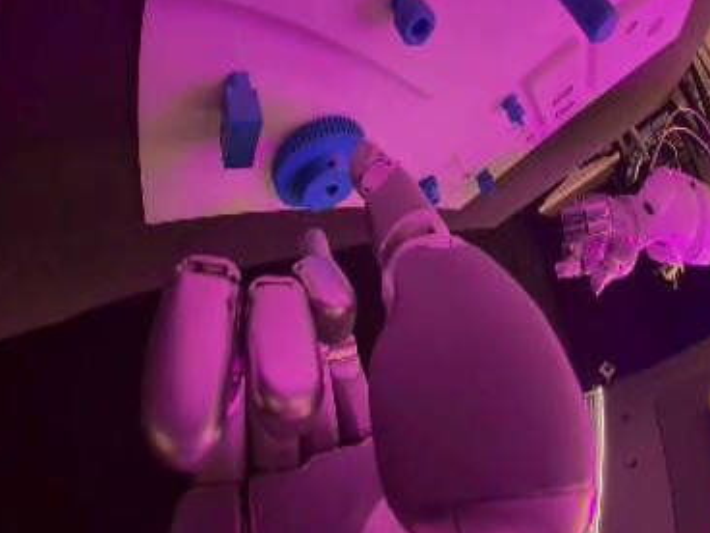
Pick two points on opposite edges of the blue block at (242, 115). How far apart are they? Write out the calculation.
Real span ~ 3.1 cm
Endpoints: (242, 72), (242, 168)
Span in pixels = 168 - 72 = 96 px
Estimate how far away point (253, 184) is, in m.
0.139
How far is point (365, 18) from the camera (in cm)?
7.2
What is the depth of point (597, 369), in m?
2.079
